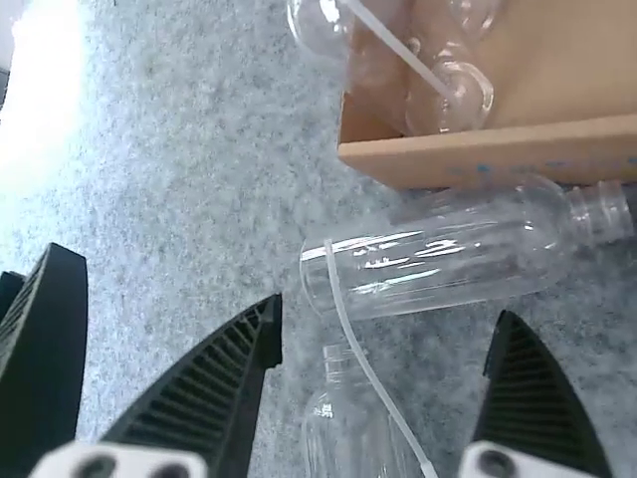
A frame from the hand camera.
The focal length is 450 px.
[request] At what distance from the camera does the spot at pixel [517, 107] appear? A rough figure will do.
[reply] I'd say 19 cm.
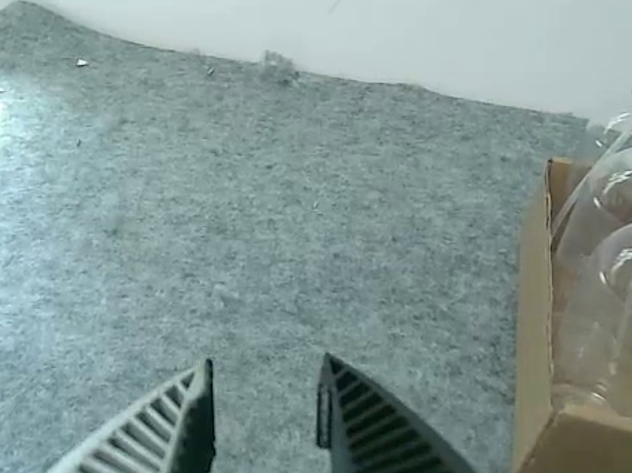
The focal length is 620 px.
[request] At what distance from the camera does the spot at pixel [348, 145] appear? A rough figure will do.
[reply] I'd say 44 cm.
